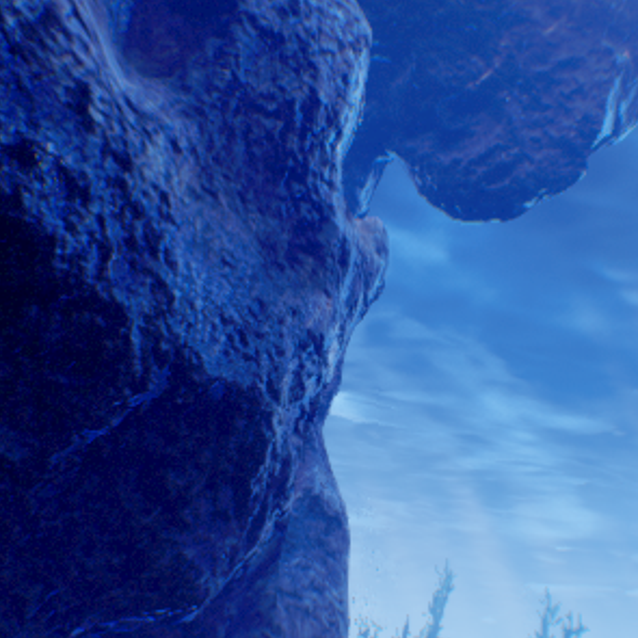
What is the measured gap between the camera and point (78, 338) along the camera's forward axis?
123 inches

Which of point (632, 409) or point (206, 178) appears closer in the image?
point (206, 178)

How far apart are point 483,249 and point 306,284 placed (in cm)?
826

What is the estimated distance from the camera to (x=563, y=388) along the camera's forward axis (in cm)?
1611

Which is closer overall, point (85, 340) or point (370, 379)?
point (85, 340)

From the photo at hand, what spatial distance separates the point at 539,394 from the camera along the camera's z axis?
54.4ft

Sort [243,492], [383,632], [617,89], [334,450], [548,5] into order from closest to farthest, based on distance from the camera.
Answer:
[243,492], [548,5], [617,89], [334,450], [383,632]

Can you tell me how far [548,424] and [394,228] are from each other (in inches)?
339

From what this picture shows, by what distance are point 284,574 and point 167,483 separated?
2.25 metres

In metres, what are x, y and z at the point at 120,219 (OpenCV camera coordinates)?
(-0.88, -0.42, 3.28)

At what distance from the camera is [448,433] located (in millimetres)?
19565

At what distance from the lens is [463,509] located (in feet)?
83.6

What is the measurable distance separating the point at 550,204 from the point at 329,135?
698cm

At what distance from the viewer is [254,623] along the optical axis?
4774 millimetres

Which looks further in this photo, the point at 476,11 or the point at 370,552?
the point at 370,552

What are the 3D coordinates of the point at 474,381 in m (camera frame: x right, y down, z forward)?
(3.84, 1.61, 16.61)

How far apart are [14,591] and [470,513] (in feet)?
80.3

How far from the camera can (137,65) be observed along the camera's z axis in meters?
4.27

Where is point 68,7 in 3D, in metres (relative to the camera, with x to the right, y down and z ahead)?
(-1.09, -1.34, 3.36)

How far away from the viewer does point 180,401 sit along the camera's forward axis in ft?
11.8

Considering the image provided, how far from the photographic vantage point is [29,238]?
9.66 feet

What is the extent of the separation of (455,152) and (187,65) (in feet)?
11.3

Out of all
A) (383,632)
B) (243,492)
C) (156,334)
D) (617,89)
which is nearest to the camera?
(156,334)
